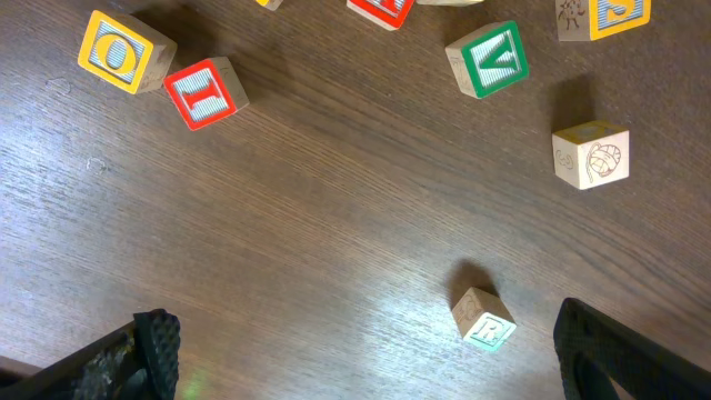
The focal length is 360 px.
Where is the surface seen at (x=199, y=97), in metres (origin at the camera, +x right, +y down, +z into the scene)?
(-0.084, -0.055, 0.192)

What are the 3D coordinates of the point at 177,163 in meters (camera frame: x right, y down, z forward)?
(-0.118, -0.024, 0.238)

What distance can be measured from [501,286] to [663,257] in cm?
12.7

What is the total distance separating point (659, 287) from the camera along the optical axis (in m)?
0.290

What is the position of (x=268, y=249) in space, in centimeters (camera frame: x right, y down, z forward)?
(-6.5, 3.6, 26.6)

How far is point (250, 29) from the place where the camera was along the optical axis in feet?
0.680

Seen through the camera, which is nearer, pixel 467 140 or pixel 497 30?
pixel 497 30

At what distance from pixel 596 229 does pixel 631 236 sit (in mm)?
30

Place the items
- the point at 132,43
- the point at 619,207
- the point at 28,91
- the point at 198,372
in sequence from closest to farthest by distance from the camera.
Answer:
1. the point at 132,43
2. the point at 28,91
3. the point at 619,207
4. the point at 198,372

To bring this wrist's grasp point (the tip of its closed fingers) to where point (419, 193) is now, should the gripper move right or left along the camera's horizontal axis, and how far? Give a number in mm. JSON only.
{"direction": "right", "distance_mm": 45}

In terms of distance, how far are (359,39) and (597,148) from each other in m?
0.154

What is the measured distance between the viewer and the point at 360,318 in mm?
293

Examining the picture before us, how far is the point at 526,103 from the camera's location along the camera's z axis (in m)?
0.229

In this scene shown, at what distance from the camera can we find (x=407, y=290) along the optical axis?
284mm

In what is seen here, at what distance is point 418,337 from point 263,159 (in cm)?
19.3

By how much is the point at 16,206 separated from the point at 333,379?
0.903 feet

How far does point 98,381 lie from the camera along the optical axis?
0.211 feet

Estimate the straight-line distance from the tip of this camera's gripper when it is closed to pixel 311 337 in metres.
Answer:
0.223

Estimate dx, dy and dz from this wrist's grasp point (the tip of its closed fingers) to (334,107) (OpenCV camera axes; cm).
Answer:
(-1.2, -9.2, 13.1)

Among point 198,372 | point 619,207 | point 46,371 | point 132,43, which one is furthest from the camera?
point 198,372

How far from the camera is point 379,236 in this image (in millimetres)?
264

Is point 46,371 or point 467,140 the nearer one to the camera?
point 46,371

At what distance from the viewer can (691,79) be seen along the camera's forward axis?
22.6 cm

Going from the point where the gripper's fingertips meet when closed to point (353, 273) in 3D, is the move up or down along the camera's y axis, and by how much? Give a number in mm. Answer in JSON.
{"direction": "down", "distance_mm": 23}

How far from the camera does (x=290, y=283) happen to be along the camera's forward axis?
0.912 ft

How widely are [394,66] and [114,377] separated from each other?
7.91 inches

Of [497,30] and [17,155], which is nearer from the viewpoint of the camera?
[497,30]
